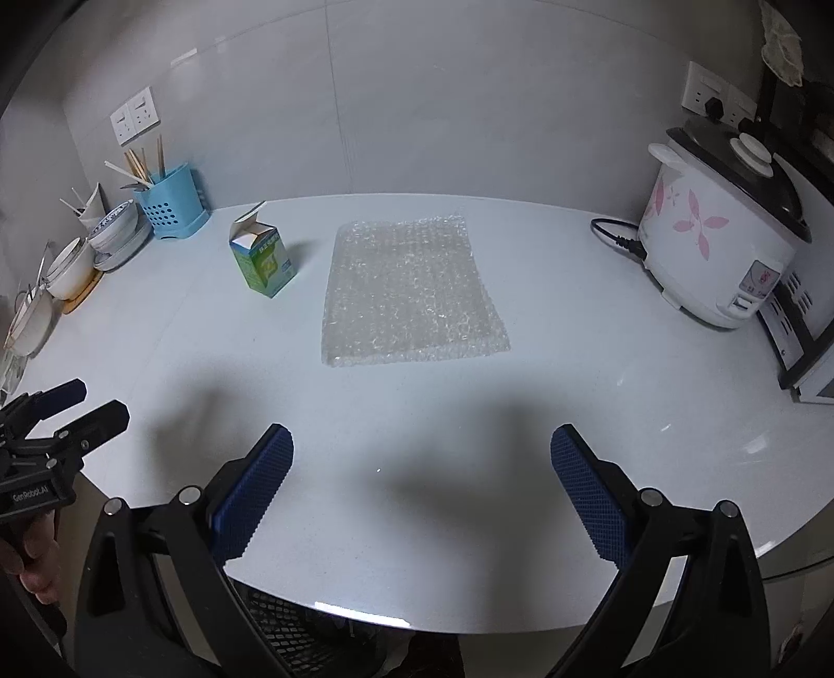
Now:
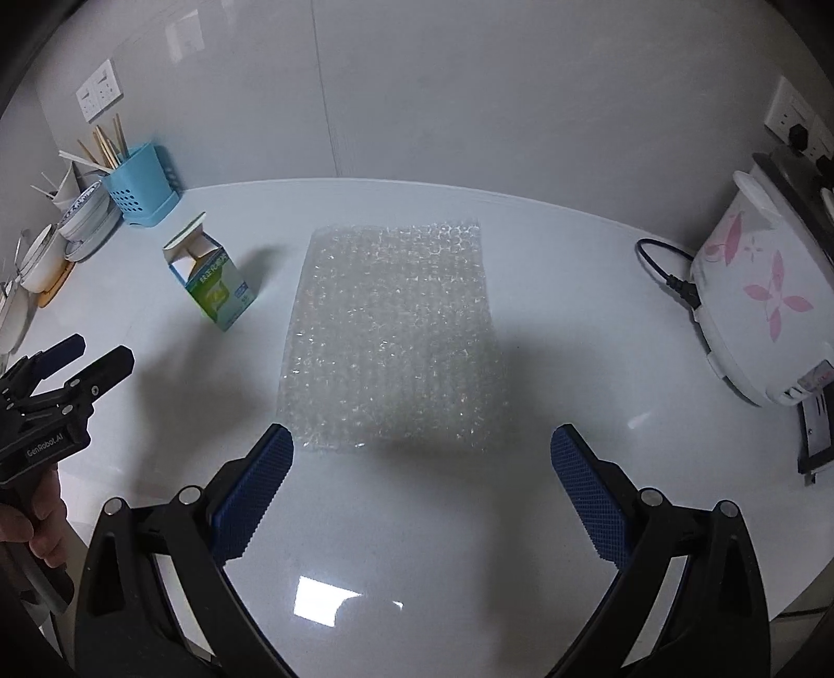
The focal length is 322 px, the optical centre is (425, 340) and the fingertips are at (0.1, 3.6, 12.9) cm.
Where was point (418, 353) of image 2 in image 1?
[428, 305]
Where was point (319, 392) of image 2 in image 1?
[354, 338]
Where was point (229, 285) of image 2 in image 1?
[278, 259]
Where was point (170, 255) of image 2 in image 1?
[234, 231]
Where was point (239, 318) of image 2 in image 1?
[283, 289]
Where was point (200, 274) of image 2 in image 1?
[259, 246]
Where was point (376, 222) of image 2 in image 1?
[387, 218]
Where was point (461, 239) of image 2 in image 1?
[452, 227]
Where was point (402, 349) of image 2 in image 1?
[415, 303]
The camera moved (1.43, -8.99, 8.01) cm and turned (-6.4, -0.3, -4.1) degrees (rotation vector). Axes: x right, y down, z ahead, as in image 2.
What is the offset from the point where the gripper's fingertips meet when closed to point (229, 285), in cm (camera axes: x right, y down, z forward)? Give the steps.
Match in image 1: (278, 259)
Lens distortion: large, but it mostly cancels out here
Without the rotation = (278, 259) rotated by (6.4, 0.3, 4.1) degrees = (282, 209)
Disparity in y = 209 − 285 = -76 px
Pixels from centre = 209 − 340 = -131 px
Depth = (focal length × move down − pixels from centre × move ahead) ÷ disparity = (322 × (-8.99) − (-131) × 8.01) ÷ (-76) = (-2894.78 − (-1049.31)) ÷ (-76) = -1845.47 ÷ (-76) = 24.3 cm
Right of the camera ≈ -17.2 cm
Down from the camera ≈ -4.8 cm
From the fingertips = (right, down, depth) − fingertips = (-17.2, -4.8, 24.3) − (0.1, 3.6, 12.9) = (-17.3, -8.4, 11.4) cm
Would the fingertips close on that exact spot? no
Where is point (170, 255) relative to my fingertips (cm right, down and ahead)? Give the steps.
Match in image 1: (234, 231)
Lens distortion: too large to triangulate
Depth ≈ 20.5 cm
Right of the camera ≈ -21.8 cm
Down from the camera ≈ -7.3 cm
From the fingertips = (right, down, depth) − fingertips = (-21.8, -7.3, 20.5) − (0.1, 3.6, 12.9) = (-21.9, -10.9, 7.6) cm
Would the fingertips close on that exact spot? no
